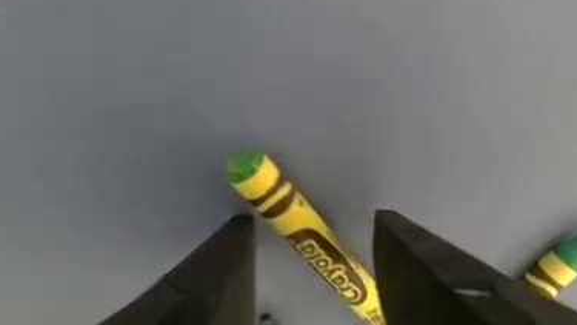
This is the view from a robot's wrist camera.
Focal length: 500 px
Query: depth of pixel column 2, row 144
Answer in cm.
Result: 9.0
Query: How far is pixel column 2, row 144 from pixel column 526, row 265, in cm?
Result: 13.6
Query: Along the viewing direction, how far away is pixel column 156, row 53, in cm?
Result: 8.9
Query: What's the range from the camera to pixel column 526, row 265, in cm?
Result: 14.4
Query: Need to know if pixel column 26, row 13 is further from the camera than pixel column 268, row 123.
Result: no
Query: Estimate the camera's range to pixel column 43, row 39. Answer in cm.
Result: 8.3
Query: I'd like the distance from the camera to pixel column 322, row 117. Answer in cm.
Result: 10.4
